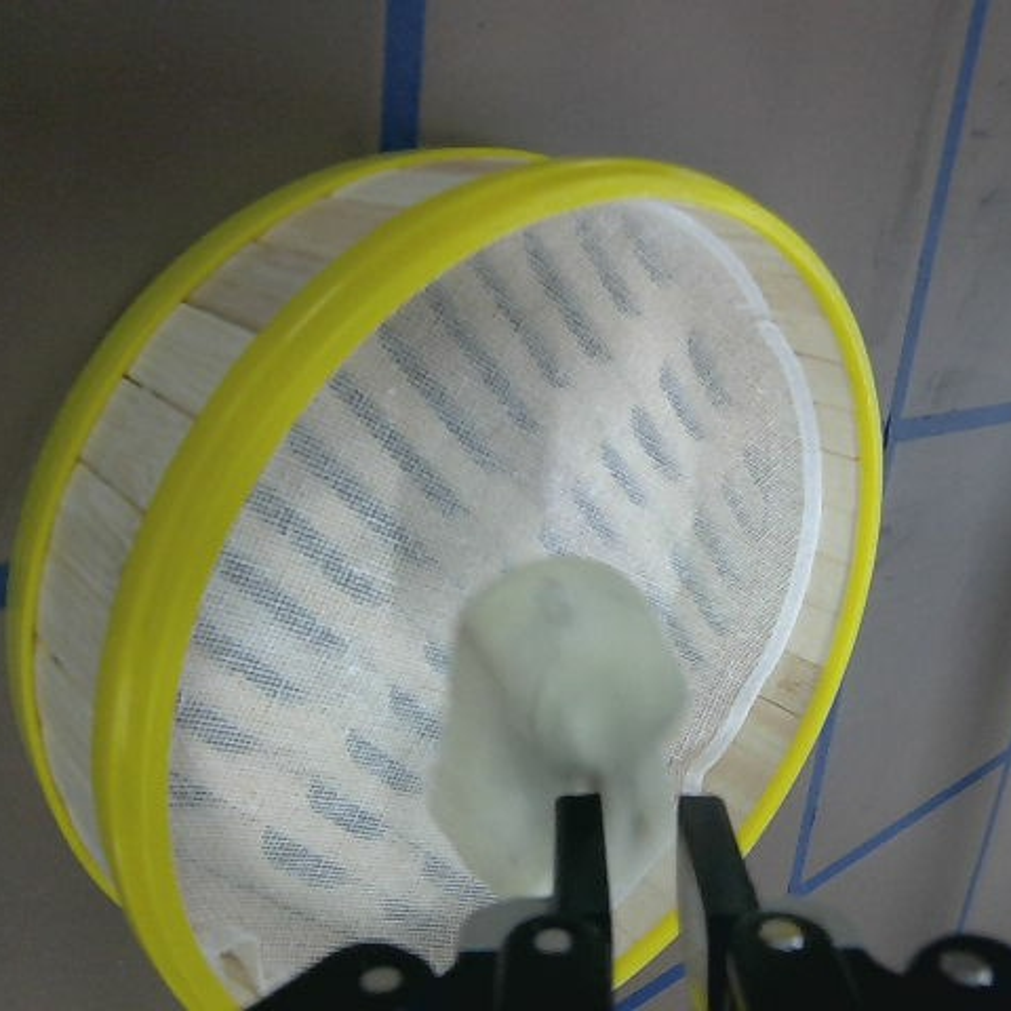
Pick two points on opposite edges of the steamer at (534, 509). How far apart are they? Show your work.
Actual size ~ 21.4 cm
Endpoints: (17, 713), (870, 377)
Apparent size = sqrt((870 - 17)**2 + (713 - 377)**2) = 917 px
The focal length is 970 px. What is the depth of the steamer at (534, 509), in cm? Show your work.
Distance from the camera = focal length * actual size / apparent size = 970 * 21.4 / 917 = 22.6 cm
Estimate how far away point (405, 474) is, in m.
0.214
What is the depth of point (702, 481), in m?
0.285
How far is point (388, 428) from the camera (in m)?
0.208
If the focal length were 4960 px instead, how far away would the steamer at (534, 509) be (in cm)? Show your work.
Distance from the camera = focal length * actual size / apparent size = 4960 * 21.4 / 917 = 115.8 cm
